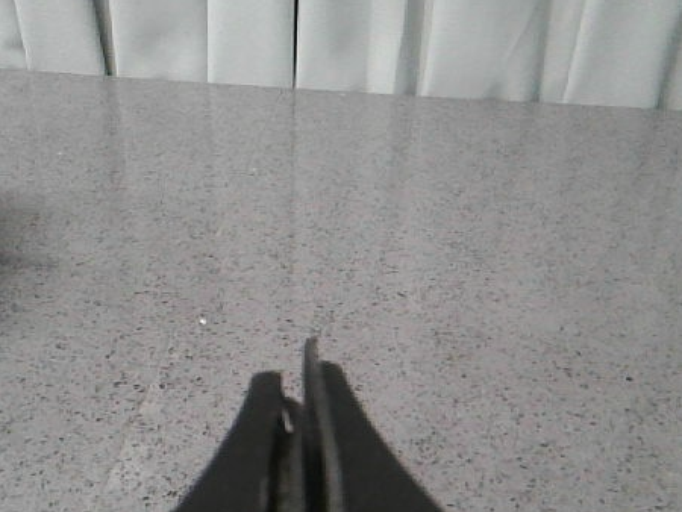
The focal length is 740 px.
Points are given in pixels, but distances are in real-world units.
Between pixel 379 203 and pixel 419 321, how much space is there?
144mm

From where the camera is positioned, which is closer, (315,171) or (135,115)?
(315,171)

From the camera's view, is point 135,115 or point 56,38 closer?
point 135,115

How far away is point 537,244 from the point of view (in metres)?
0.508

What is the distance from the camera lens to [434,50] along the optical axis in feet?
2.394

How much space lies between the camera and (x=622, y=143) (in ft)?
2.197

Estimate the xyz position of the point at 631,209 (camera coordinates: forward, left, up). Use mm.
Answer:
(561, -209, 34)

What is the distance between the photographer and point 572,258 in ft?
1.630

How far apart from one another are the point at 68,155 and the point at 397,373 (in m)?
0.354

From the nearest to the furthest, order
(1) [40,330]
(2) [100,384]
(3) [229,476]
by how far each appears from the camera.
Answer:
1. (3) [229,476]
2. (2) [100,384]
3. (1) [40,330]

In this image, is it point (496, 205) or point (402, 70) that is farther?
point (402, 70)

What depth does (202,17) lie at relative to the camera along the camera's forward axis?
0.743 meters

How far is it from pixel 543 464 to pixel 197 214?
0.937ft

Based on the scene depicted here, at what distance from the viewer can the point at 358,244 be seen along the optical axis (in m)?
0.495

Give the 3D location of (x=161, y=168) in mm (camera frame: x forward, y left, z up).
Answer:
(580, 142, 69)

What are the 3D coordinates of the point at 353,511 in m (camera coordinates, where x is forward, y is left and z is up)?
(0.077, -0.001, -0.026)

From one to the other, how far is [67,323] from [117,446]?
0.328 feet

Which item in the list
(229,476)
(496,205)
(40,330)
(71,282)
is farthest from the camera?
(496,205)

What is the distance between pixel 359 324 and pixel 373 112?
338mm

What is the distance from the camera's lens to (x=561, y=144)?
2.166 ft

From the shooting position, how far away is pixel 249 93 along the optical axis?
74.0 cm

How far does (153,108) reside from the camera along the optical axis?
691mm

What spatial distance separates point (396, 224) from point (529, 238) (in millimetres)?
89
